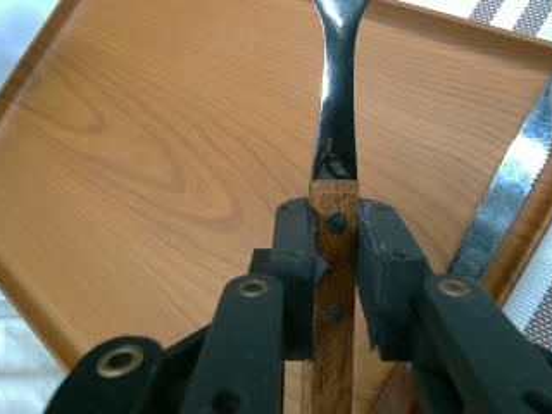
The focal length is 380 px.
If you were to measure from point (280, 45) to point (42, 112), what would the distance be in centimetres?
20.2

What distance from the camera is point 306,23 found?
0.22 metres

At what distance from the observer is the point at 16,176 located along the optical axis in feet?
0.97

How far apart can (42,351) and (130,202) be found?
0.10 meters

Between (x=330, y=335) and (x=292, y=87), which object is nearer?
(x=330, y=335)

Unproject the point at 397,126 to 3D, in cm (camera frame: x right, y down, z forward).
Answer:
(6.1, -4.0, 18.5)

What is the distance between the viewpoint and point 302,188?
7.73 inches

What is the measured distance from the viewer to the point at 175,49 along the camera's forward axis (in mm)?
265

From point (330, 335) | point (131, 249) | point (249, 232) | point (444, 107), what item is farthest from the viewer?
point (131, 249)

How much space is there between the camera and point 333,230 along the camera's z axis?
92 mm

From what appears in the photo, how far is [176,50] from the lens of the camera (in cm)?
26.4

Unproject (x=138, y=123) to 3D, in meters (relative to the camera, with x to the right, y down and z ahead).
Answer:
(-0.092, -0.056, 0.259)

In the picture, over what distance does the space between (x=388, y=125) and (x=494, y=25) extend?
0.07m

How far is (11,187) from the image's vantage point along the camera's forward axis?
11.68 inches

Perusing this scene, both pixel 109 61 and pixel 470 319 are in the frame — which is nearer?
pixel 470 319

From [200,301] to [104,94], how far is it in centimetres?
17.6

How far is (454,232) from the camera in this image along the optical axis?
16.2 centimetres
